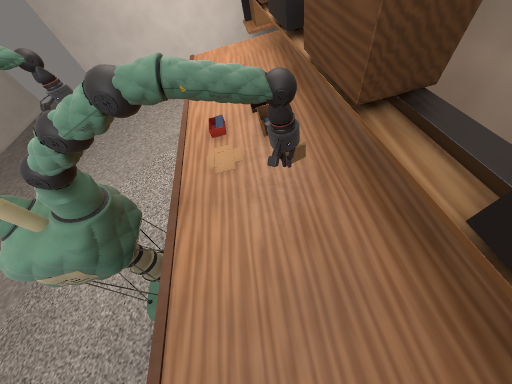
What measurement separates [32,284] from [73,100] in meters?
2.483

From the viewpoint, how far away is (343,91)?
2.103 ft

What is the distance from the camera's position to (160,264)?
1.137 meters

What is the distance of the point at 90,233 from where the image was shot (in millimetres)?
654

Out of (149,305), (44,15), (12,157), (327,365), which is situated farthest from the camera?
(12,157)

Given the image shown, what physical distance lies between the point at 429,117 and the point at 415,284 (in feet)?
1.507

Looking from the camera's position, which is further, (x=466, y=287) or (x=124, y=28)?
(x=124, y=28)

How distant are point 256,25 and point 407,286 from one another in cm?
334.1

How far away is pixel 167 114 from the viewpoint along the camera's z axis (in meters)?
3.225

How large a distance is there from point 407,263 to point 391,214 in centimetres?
17.0

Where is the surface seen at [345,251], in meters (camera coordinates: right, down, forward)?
(0.301, 0.200, 0.642)

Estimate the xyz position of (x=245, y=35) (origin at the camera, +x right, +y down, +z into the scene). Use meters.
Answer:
(-0.193, -2.883, 3.522)

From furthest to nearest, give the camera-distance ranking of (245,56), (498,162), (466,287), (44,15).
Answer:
(44,15)
(245,56)
(466,287)
(498,162)

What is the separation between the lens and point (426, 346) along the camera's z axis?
0.478 m

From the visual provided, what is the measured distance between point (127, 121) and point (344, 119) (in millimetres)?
3693

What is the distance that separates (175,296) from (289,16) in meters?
1.335

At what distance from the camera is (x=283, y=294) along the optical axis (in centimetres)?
60.4

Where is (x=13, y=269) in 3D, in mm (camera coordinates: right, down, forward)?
(-777, 248, 613)

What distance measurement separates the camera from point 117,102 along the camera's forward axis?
0.377 metres

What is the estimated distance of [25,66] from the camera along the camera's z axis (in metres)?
0.697

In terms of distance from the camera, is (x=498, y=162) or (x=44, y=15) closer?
(x=498, y=162)

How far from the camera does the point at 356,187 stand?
2.537 ft

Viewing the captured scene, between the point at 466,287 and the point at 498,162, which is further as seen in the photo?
the point at 466,287
